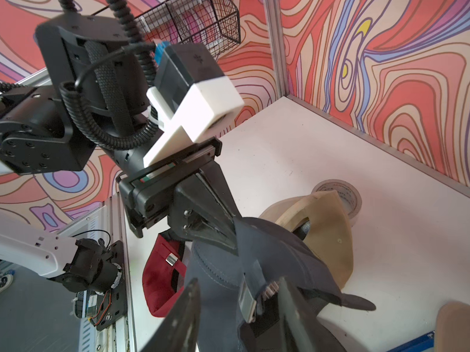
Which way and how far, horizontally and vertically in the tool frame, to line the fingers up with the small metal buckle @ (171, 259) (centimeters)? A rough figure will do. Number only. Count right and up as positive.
[-15, -26]
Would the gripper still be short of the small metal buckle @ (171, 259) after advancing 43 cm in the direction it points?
nope
